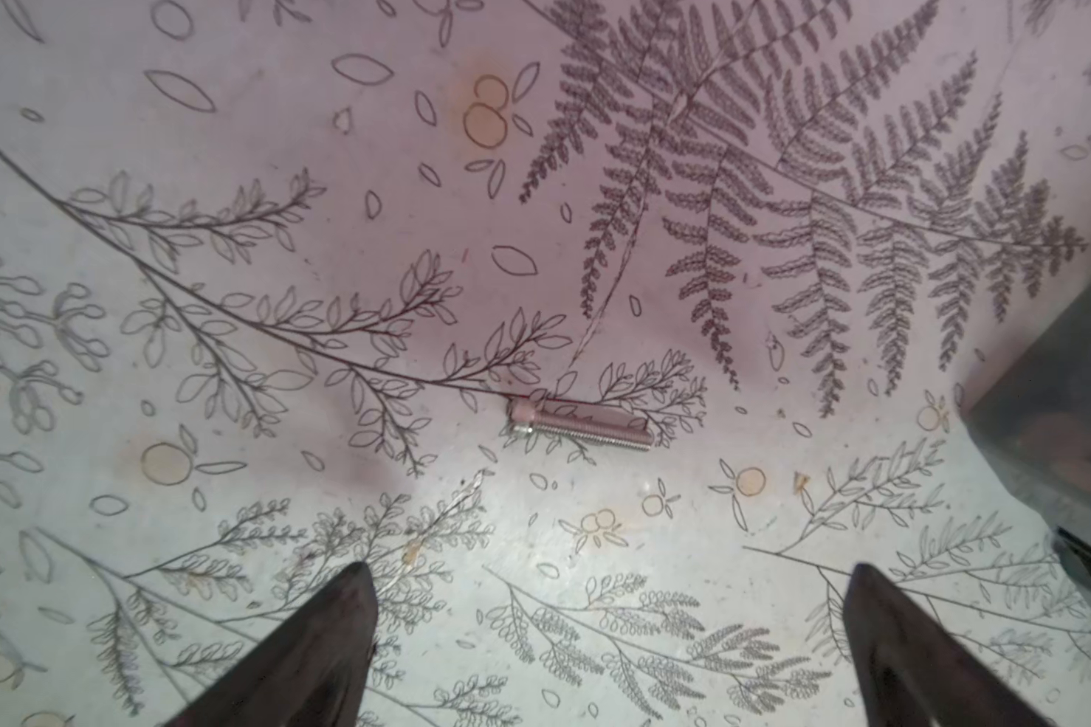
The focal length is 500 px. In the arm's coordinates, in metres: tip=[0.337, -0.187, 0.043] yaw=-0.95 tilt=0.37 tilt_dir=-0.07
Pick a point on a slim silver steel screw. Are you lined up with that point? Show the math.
Slim silver steel screw: pixel (531, 421)
Spot straight below the gripper: (587, 491)
Error right in the image ≈ -0.013 m
Error up in the image ≈ 0.022 m
Image right, in the arm's axes = (cos(yaw), sin(yaw)) = (cos(-0.95), sin(-0.95)) = (0.582, -0.813)
Image up, in the arm's axes = (-sin(yaw), cos(yaw)) = (0.813, 0.582)
Move = error right · image right + error up · image up = -0.013 · (0.582, -0.813) + 0.022 · (0.813, 0.582) = (0.010, 0.023) m
Goal = tip + move = (0.337, -0.187) + (0.010, 0.023) = (0.347, -0.164) m
Length of the move = √(0.010² + 0.023²) = 0.025 m
Lined up (within 0.02 m)? 0.025 ≥ 0.02, so no
